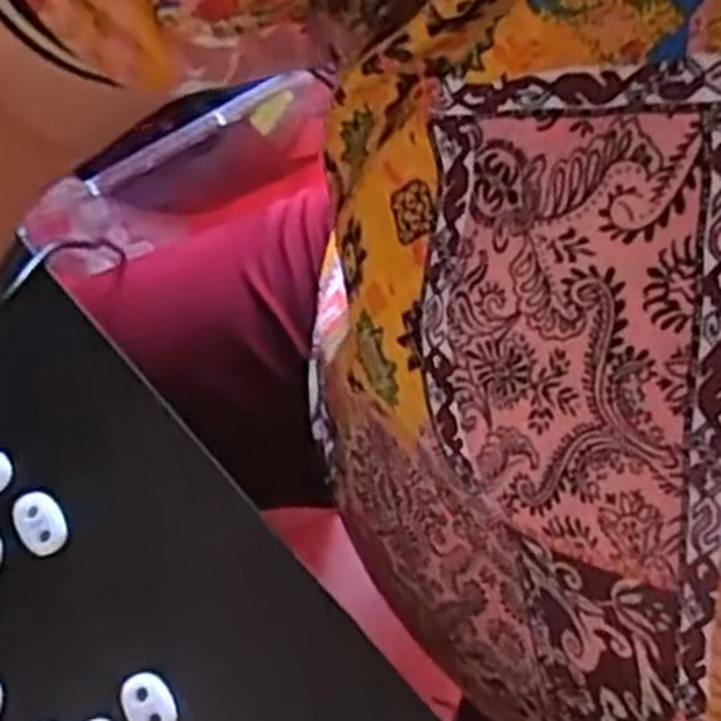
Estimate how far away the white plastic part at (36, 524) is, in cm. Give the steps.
Edges: (40, 491), (40, 557)
Actual size: about 2.4 cm
Size in the image = 557 - 491 = 66 px
Focal length: about 1040 px
Distance = focal length * actual size / size in the image = 1040 * 2.4 / 66 = 37.8 cm
